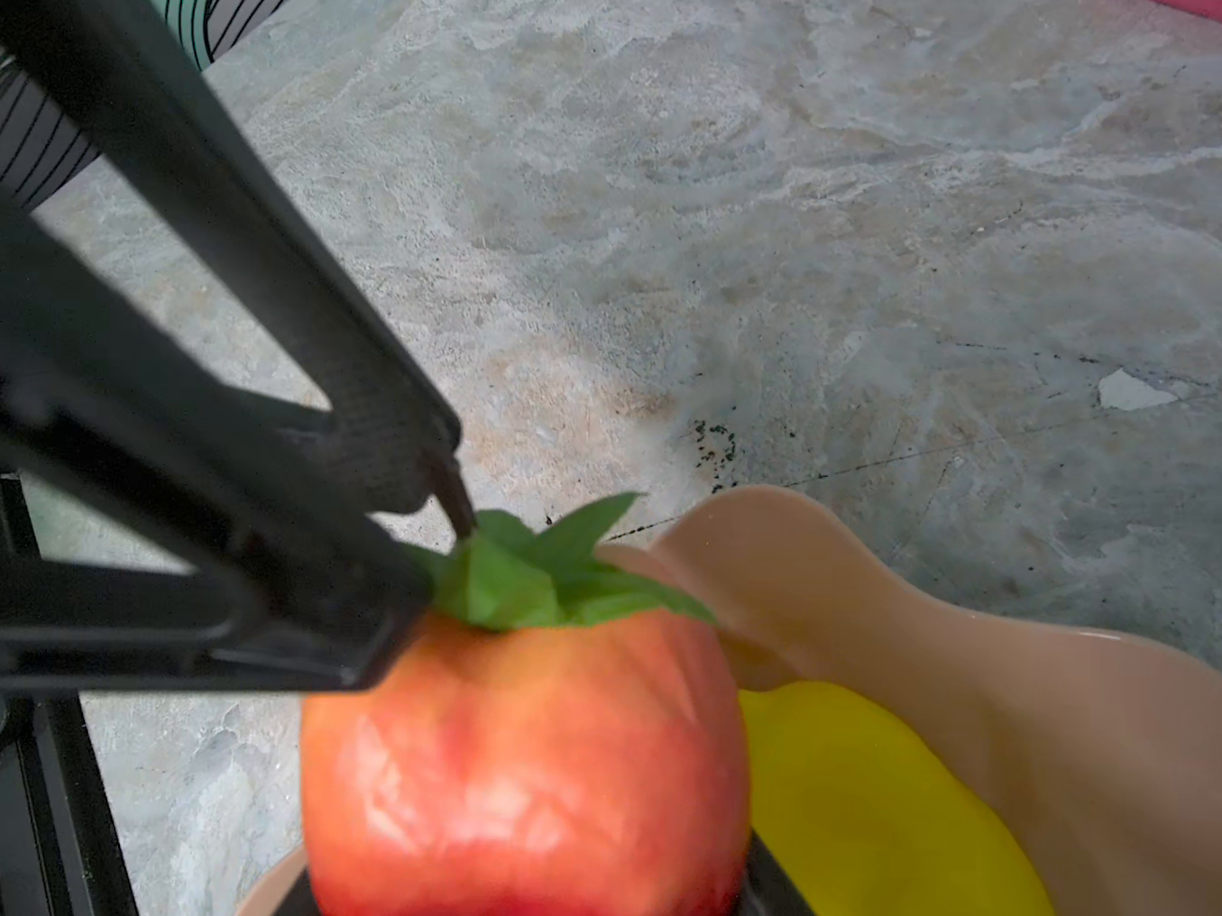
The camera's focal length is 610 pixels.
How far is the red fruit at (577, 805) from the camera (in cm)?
6.6
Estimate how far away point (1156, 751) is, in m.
0.132
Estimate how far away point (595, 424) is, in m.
0.261
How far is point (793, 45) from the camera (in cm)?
30.8
